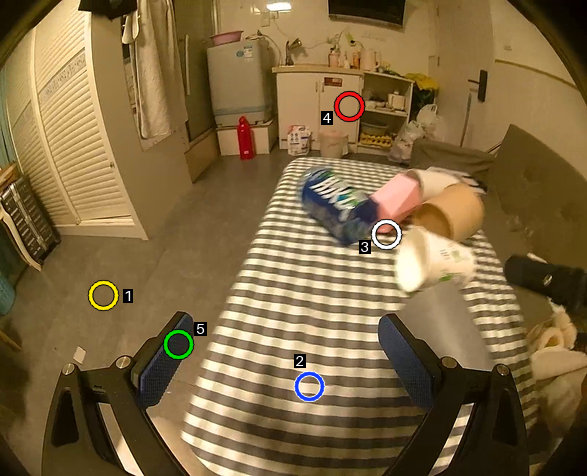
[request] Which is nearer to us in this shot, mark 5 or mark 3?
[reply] mark 5
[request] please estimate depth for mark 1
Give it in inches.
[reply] 32.8 in
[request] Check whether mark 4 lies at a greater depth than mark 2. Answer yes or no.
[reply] yes
